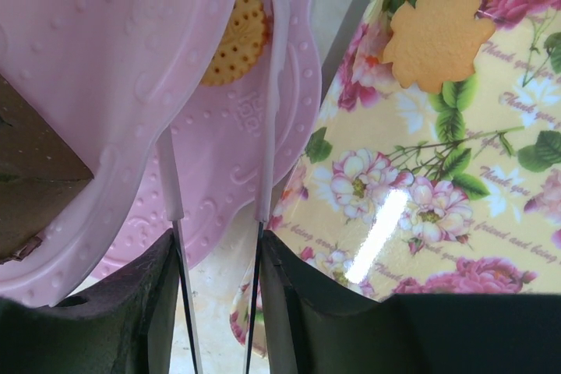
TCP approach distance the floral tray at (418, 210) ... 2.2 cm
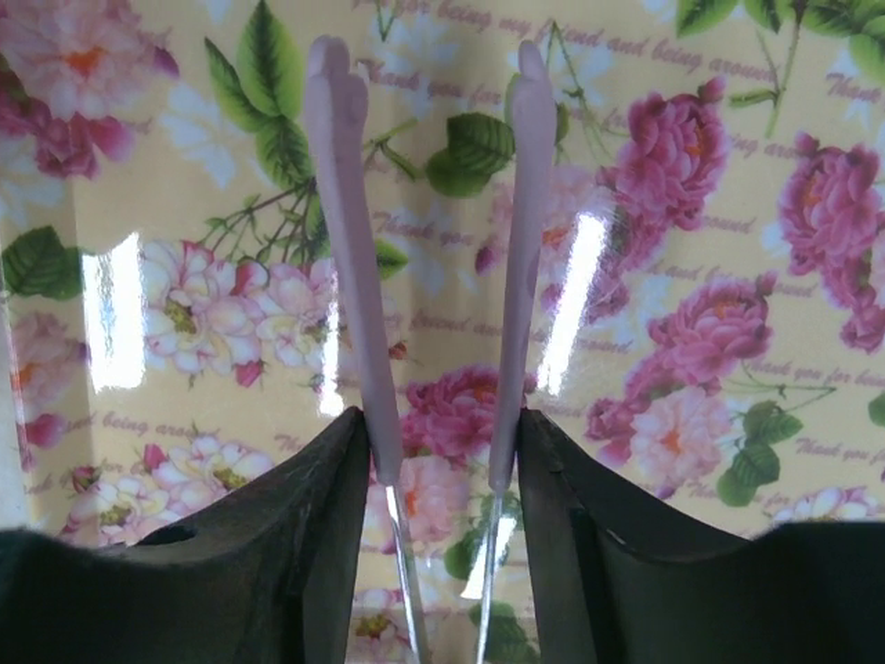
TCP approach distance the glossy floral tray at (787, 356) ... 2.6 cm
